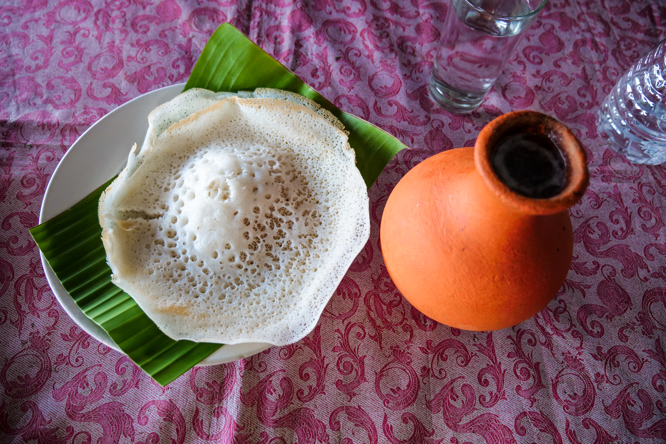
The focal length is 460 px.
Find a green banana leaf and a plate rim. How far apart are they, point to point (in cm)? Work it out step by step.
Green banana leaf: pixel (86, 231), depth ≈ 38.1 cm
Plate rim: pixel (68, 300), depth ≈ 36.0 cm
Offset in the image plane ≈ 5.4 cm
Depth offset = 38.1 − 36.0 = 2.1 cm
Straight-line distance = √(offset in the image plane² + depth offset²) = √(5.4² + 2.1²) = 5.8 cm
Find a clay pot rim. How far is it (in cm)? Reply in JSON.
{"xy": [559, 139], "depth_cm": 25.9}
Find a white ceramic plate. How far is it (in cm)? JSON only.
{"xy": [91, 175], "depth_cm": 40.1}
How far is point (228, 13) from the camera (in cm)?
54.6
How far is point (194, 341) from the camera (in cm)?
34.8
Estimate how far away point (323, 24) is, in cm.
54.9
